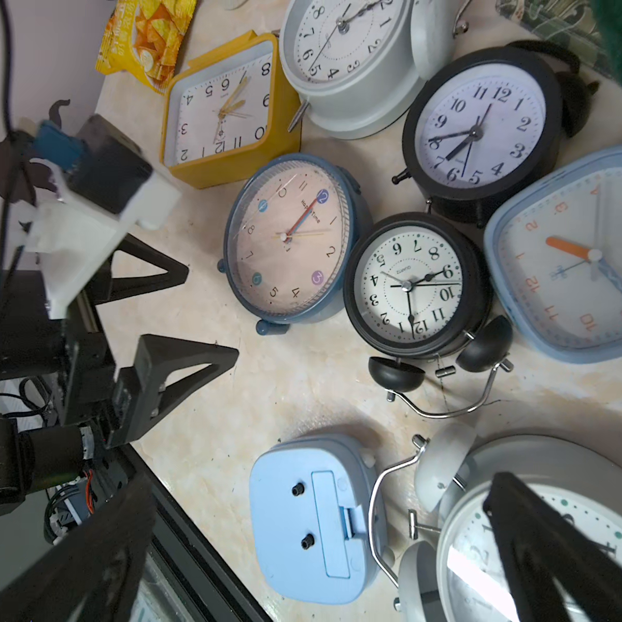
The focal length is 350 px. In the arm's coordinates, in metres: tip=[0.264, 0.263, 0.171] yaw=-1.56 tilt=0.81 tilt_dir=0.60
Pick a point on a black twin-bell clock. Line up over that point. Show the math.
Black twin-bell clock: at (415, 285)
Where the gripper would land: (432, 431)
Error right in the picture ≈ -0.004 m
Error up in the picture ≈ 0.080 m
Picture right, in the arm's axes = (cos(yaw), sin(yaw)) = (cos(-1.56), sin(-1.56)) = (0.011, -1.000)
Picture up, in the arm's axes = (-sin(yaw), cos(yaw)) = (1.000, 0.011)
Move = error right · picture right + error up · picture up = -0.004 · (0.011, -1.000) + 0.080 · (1.000, 0.011) = (0.080, 0.005) m
Goal = tip + move = (0.264, 0.263) + (0.080, 0.005) = (0.344, 0.268) m
Distance to move = √(0.080² + 0.005²) = 0.080 m
Lined up before moving (within 0.02 m)? 0.080 ≥ 0.02, so no
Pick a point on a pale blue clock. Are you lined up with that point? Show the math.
Pale blue clock: at (310, 517)
Where the gripper would land: (432, 431)
Error right in the picture ≈ -0.082 m
Error up in the picture ≈ -0.057 m
Picture right, in the arm's axes = (cos(yaw), sin(yaw)) = (cos(-1.56), sin(-1.56)) = (0.011, -1.000)
Picture up, in the arm's axes = (-sin(yaw), cos(yaw)) = (1.000, 0.011)
Move = error right · picture right + error up · picture up = -0.082 · (0.011, -1.000) + (-0.057) · (1.000, 0.011) = (-0.058, 0.081) m
Goal = tip + move = (0.264, 0.263) + (-0.058, 0.081) = (0.206, 0.344) m
Distance to move = √((-0.058)² + 0.081²) = 0.100 m
Lined up (within 0.02 m)? 0.100 ≥ 0.02, so no
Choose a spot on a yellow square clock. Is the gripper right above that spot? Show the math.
Yellow square clock: at (225, 108)
Where the gripper would land: (432, 431)
Error right in the picture ≈ -0.187 m
Error up in the picture ≈ 0.268 m
Picture right, in the arm's axes = (cos(yaw), sin(yaw)) = (cos(-1.56), sin(-1.56)) = (0.011, -1.000)
Picture up, in the arm's axes = (-sin(yaw), cos(yaw)) = (1.000, 0.011)
Move = error right · picture right + error up · picture up = -0.187 · (0.011, -1.000) + 0.268 · (1.000, 0.011) = (0.266, 0.190) m
Goal = tip + move = (0.264, 0.263) + (0.266, 0.190) = (0.530, 0.453) m
Distance to move = √(0.266² + 0.190²) = 0.327 m
Lined up (within 0.02 m)? 0.327 ≥ 0.02, so no
